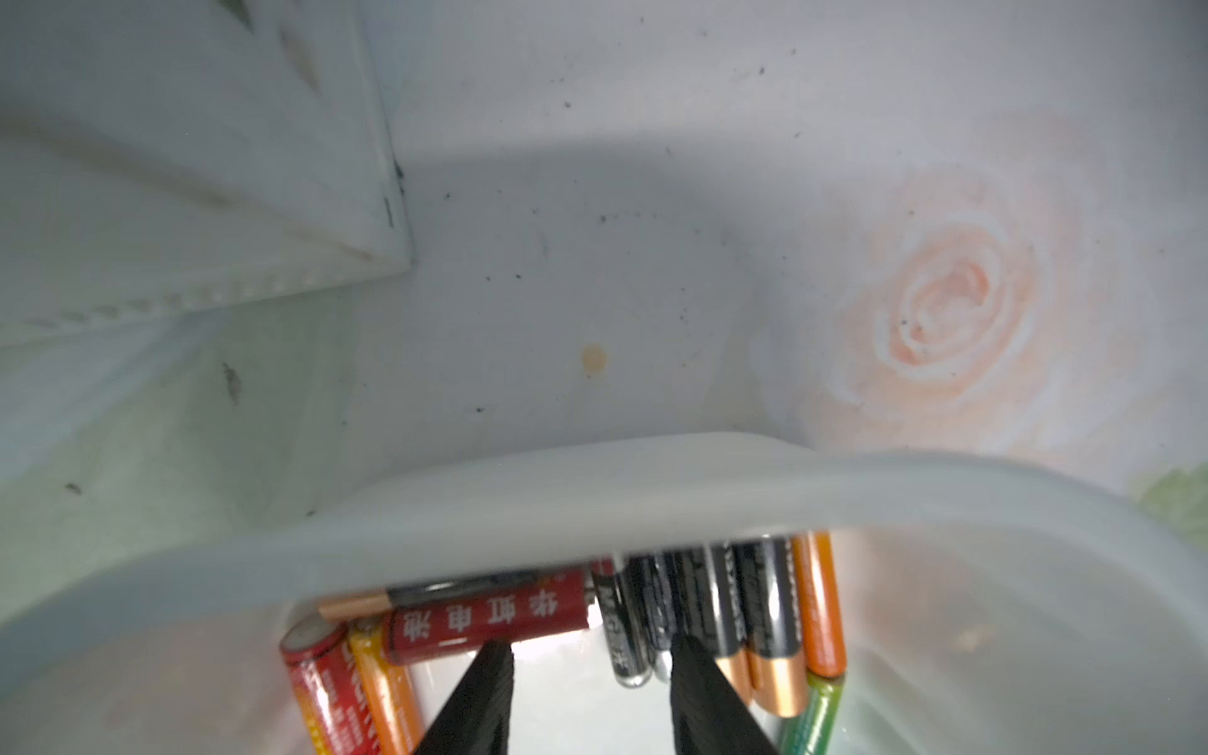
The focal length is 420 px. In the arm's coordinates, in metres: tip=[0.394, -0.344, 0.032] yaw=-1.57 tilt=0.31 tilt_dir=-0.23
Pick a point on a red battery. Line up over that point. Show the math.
Red battery: at (484, 621)
Spot straight below the gripper: (591, 625)
Offset right in the picture ≈ -0.025 m
Offset up in the picture ≈ 0.002 m
Picture right, in the arm's axes = (cos(yaw), sin(yaw)) = (cos(-1.57), sin(-1.57)) = (0.001, -1.000)
Picture up, in the arm's axes = (-sin(yaw), cos(yaw)) = (1.000, 0.001)
Move = offset right × picture right + offset up × picture up = -0.025 × (0.001, -1.000) + 0.002 × (1.000, 0.001) = (0.002, 0.025) m
New position = tip + move = (0.394, -0.344) + (0.002, 0.025) = (0.396, -0.319) m
Length of the move = √(0.002² + 0.025²) = 0.025 m
Lined up already (within 0.02 m)? 0.025 ≥ 0.02, so no
